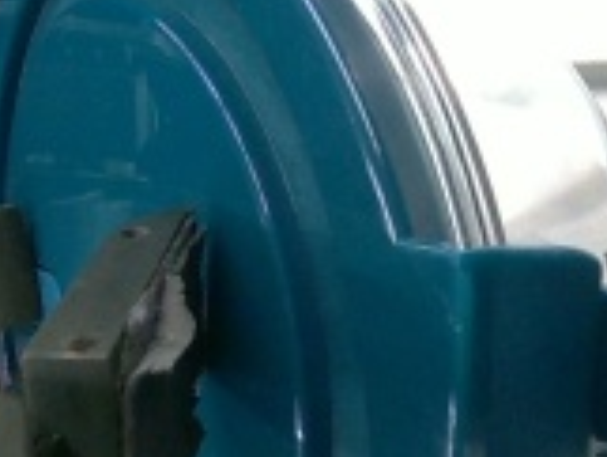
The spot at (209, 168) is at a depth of 0.100 m.
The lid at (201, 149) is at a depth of 0.101 m.
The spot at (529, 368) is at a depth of 0.072 m.
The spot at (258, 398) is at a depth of 0.094 m.
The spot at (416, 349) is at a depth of 0.074 m.
